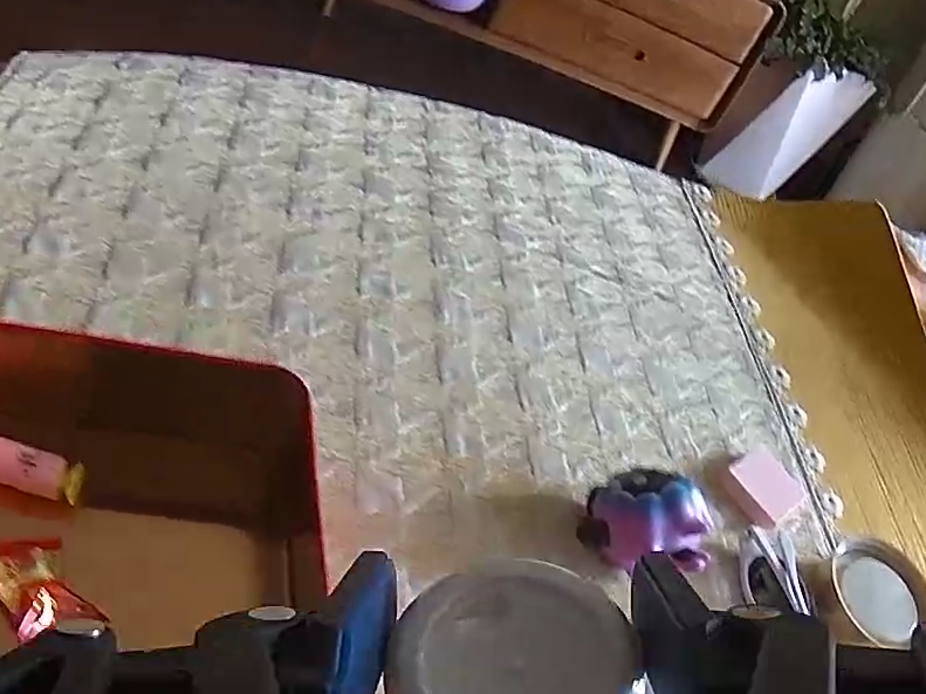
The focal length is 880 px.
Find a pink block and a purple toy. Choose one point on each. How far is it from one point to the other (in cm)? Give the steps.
Pink block: pixel (765, 486), depth ≈ 46.7 cm
Purple toy: pixel (647, 519), depth ≈ 36.9 cm
Offset in the image plane ≈ 8.1 cm
Depth offset = 46.7 - 36.9 = 9.8 cm
Total distance = √(offset in the image plane² + depth offset²) = √(8.1² + 9.8²) = 12.7 cm
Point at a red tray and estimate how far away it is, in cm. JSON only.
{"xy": [302, 495], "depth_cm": 29.2}
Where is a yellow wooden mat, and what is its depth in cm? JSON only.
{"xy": [864, 402], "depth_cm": 60.2}
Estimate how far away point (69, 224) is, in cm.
40.0
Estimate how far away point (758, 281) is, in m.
0.66
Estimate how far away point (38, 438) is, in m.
0.30
